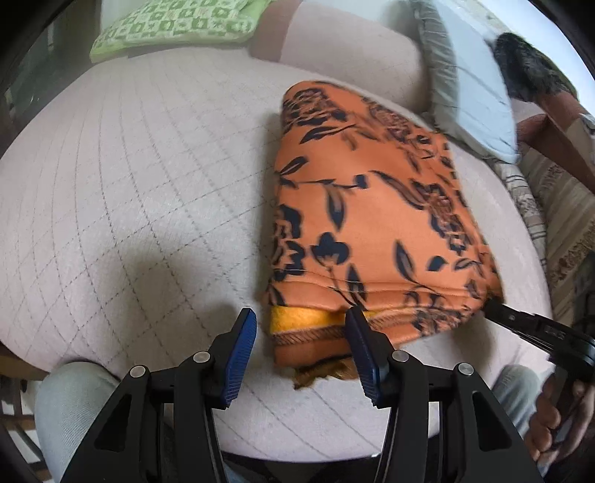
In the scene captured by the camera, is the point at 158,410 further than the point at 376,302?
No

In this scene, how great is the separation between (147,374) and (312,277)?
0.299 feet

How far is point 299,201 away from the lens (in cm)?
13.1

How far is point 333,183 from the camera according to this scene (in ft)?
0.43

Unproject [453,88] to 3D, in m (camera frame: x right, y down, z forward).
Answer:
(0.408, -0.422, 0.375)

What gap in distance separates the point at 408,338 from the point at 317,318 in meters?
0.06

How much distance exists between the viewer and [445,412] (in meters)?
0.05

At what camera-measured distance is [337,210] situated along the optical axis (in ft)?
0.42

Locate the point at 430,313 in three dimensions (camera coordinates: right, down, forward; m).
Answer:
(0.090, 0.043, 0.131)

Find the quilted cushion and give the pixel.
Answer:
(130,185)

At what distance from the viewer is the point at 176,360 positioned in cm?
11.8

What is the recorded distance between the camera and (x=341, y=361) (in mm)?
107

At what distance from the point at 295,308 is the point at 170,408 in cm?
9.9

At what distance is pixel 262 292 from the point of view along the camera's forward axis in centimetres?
15.6

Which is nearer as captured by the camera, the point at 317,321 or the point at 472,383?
the point at 472,383

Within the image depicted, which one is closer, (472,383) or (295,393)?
(472,383)

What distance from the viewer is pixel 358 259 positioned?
5.01 inches
